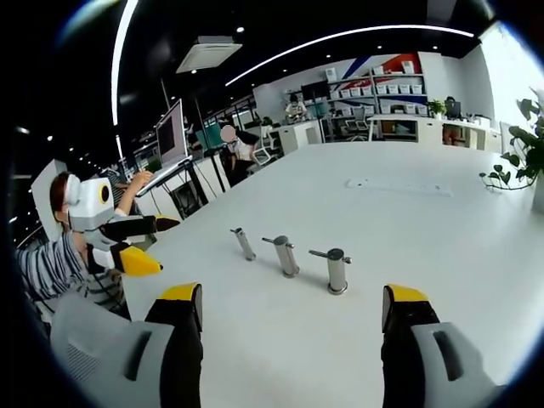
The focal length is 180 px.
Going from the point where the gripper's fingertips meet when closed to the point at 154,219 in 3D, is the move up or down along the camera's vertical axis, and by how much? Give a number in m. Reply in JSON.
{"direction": "up", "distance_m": 0.043}

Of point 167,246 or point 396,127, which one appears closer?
point 167,246

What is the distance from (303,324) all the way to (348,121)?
515.8cm

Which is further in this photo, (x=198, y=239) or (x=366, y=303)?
(x=198, y=239)

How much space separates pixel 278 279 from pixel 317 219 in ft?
0.515

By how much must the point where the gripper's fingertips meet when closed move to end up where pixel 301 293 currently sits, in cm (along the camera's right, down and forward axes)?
(2.0, 5.2, 9.5)

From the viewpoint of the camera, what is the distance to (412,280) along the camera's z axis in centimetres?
17.9

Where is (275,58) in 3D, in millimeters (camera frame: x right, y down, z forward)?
(-186, -3825, 3414)

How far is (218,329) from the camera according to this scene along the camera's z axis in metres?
0.189

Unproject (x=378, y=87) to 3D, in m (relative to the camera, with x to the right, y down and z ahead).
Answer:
(2.518, -3.170, 3.468)

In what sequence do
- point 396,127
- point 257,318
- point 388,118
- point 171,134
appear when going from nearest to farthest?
point 257,318
point 171,134
point 388,118
point 396,127

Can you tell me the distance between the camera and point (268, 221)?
40.5 centimetres

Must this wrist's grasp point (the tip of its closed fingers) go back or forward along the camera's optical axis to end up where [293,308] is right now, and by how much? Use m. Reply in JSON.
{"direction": "forward", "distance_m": 0.076}

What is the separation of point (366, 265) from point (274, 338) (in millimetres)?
158

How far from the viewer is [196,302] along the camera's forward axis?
0.115m

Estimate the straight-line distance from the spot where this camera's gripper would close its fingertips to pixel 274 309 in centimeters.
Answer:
10.7

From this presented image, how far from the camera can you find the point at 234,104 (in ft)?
16.947

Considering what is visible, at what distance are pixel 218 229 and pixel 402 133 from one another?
15.547 ft

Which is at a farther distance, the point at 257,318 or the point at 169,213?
the point at 169,213

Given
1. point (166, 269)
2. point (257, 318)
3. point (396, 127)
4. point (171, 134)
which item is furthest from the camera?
point (396, 127)

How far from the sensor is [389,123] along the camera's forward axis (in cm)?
361.8

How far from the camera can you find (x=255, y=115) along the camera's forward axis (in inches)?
217.78

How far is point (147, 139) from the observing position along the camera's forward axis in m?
3.813

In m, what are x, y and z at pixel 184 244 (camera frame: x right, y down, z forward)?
(-0.252, 0.092, 0.403)

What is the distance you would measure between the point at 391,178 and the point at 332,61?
5.823 m

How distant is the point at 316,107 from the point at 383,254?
4.282 metres

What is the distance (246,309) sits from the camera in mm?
214
